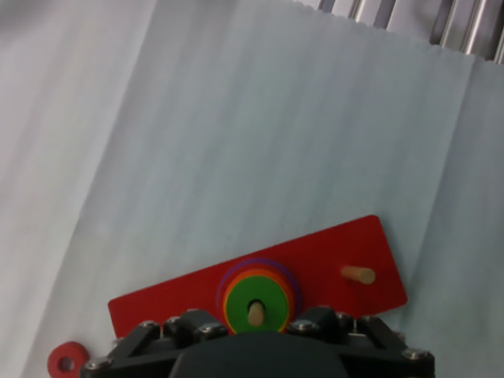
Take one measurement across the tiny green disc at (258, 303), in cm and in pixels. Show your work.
Real span ≈ 3.5 cm
Edges: (225, 304), (287, 303)
Span in pixels = sqrt((287 - 225)^2 + (304 - 303)^2) = 62 px
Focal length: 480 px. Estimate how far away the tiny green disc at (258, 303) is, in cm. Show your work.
Distance from the camera = focal length * real span / span in pixels = 480 * 3.5 / 62 = 27.1 cm
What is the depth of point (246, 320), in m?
0.27
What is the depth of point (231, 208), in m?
0.32
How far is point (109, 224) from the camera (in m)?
0.32
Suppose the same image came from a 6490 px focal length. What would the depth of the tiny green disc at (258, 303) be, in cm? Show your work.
Distance from the camera = focal length * real span / span in pixels = 6490 * 3.5 / 62 = 366.4 cm
